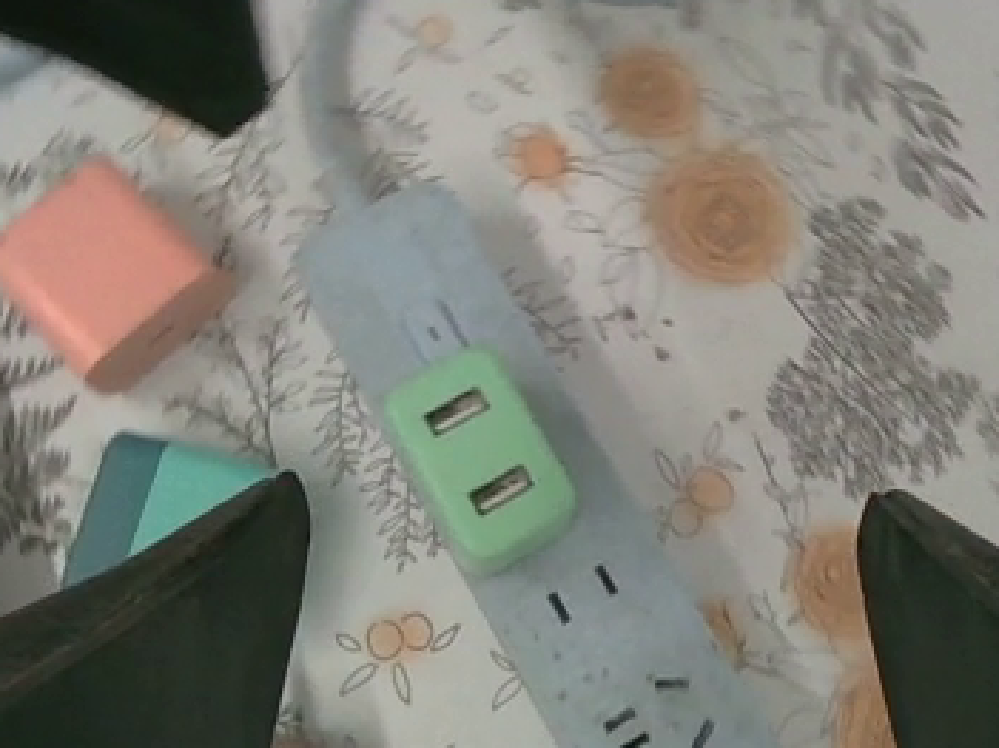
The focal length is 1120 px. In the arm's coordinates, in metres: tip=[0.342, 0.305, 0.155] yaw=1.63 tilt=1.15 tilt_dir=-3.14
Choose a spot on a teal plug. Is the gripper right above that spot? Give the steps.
Teal plug: at (479, 456)
Going straight down, the gripper lands at: (529, 586)
Error right in the image: about -0.013 m
Error up in the image: about 0.021 m
Image right, in the arm's axes = (cos(yaw), sin(yaw)) = (cos(1.63), sin(1.63)) = (-0.059, 0.998)
Image up, in the arm's axes = (-sin(yaw), cos(yaw)) = (-0.998, -0.059)
Move = error right * image right + error up * image up = -0.013 * (-0.059, 0.998) + 0.021 * (-0.998, -0.059) = (-0.020, -0.014) m
New position = tip + move = (0.342, 0.305) + (-0.020, -0.014) = (0.322, 0.291) m
Distance to move = sqrt((-0.020)^2 + (-0.014)^2) = 0.024 m
Lined up (within 0.02 m)? 0.024 >= 0.02, so no
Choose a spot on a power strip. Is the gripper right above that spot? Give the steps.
Power strip: at (667, 743)
Going straight down, the gripper lands at: (529, 586)
Error right in the image: about 0.032 m
Error up in the image: about -0.036 m
Image right, in the arm's axes = (cos(yaw), sin(yaw)) = (cos(1.63), sin(1.63)) = (-0.059, 0.998)
Image up, in the arm's axes = (-sin(yaw), cos(yaw)) = (-0.998, -0.059)
Move = error right * image right + error up * image up = 0.032 * (-0.059, 0.998) + (-0.036) * (-0.998, -0.059) = (0.034, 0.034) m
New position = tip + move = (0.342, 0.305) + (0.034, 0.034) = (0.376, 0.339) m
Distance to move = sqrt(0.034^2 + 0.034^2) = 0.048 m
Lined up (within 0.02 m)? 0.048 >= 0.02, so no
